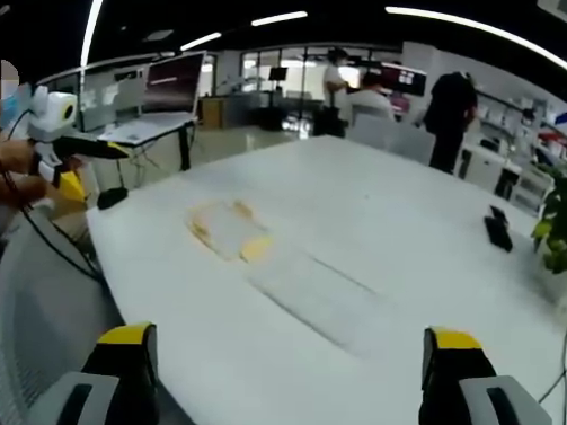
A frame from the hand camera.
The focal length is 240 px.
(1) Distance of the point at (434, 69) from the lens?
Solution: 371.0cm.
(2) What is the distance between the camera and the point at (120, 80)?
Solution: 403.9cm.
(3) Distance, the point at (188, 112) to the point at (434, 69)?
Solution: 541.5cm.
